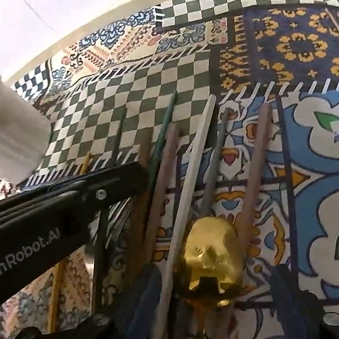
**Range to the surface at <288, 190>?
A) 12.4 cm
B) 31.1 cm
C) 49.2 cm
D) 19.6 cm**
A) 12.4 cm

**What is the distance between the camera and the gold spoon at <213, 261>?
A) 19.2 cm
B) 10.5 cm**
B) 10.5 cm

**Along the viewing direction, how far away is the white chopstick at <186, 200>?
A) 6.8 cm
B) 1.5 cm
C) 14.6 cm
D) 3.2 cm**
C) 14.6 cm

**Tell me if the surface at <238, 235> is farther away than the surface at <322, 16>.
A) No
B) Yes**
A) No

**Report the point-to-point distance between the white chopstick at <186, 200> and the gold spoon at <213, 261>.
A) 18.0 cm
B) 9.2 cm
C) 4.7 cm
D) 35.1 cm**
C) 4.7 cm

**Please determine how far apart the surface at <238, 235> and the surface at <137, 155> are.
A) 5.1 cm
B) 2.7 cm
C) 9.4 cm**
C) 9.4 cm

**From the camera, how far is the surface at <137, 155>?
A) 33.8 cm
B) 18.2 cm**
B) 18.2 cm

